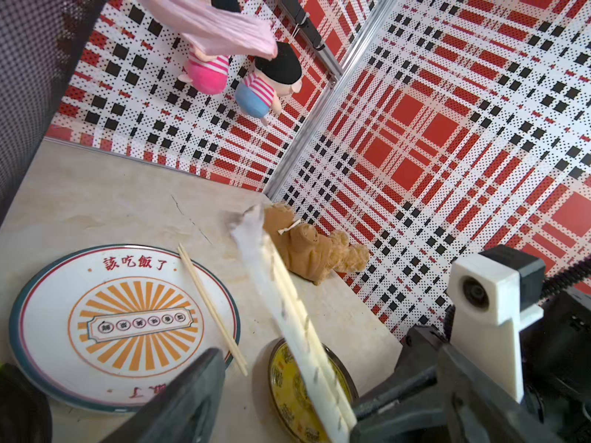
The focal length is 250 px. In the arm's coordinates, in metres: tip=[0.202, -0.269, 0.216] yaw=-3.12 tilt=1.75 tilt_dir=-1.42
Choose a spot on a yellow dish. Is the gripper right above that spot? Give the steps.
Yellow dish: pixel (289, 398)
Going straight down, the gripper lands: below the picture
Offset right in the picture ≈ 0.078 m
Offset up in the picture ≈ 0.174 m
Picture right, in the arm's axes = (cos(yaw), sin(yaw)) = (cos(-3.12), sin(-3.12)) = (-1.000, -0.022)
Picture up, in the arm's axes = (-sin(yaw), cos(yaw)) = (0.022, -1.000)
Move = offset right · picture right + offset up · picture up = 0.078 · (-1.000, -0.022) + 0.174 · (0.022, -1.000) = (-0.074, -0.176) m
Goal = tip + move = (0.202, -0.269) + (-0.074, -0.176) = (0.128, -0.445) m
Length of the move = √((-0.074)² + (-0.176)²) = 0.191 m
Lined up (within 0.02 m)? 0.191 ≥ 0.02, so no
